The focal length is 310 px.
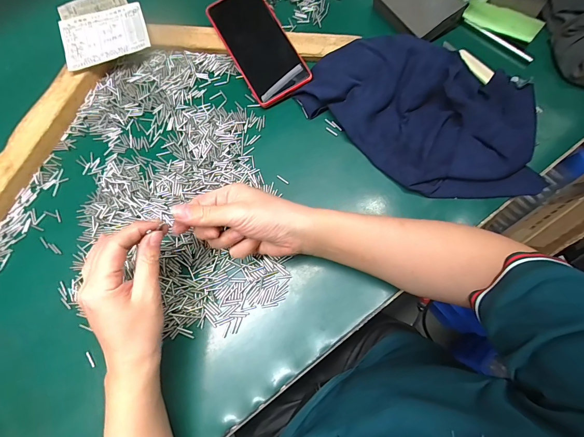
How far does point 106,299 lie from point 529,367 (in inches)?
12.19

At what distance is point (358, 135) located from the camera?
0.372 m

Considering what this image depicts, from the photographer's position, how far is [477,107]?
36.5cm

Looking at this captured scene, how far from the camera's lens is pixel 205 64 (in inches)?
16.62

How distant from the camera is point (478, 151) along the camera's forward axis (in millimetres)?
345

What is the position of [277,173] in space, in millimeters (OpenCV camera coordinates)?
(-18, -55, 378)

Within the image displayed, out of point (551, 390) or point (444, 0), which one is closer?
point (551, 390)

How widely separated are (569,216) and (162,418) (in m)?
0.638

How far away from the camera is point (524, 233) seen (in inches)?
20.77

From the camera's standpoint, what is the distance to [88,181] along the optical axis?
387mm

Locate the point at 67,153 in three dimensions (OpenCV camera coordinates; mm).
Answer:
(-289, -84, 399)

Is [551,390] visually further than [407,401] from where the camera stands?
No

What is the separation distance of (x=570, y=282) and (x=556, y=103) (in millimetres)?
274

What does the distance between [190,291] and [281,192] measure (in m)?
0.153

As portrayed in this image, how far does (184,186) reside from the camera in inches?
14.60

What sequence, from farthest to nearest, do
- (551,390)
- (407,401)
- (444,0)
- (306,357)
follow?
(444,0) > (306,357) > (407,401) > (551,390)

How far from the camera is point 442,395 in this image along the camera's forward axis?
225mm

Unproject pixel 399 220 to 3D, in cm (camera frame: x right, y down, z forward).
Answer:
(10.1, 0.2, 29.3)

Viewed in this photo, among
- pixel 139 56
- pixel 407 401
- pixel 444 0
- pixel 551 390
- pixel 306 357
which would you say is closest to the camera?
pixel 551 390

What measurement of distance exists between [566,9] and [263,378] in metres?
0.584

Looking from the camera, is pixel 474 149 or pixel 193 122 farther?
pixel 193 122

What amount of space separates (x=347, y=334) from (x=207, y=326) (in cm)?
14.9

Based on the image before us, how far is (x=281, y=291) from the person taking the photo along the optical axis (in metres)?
0.341
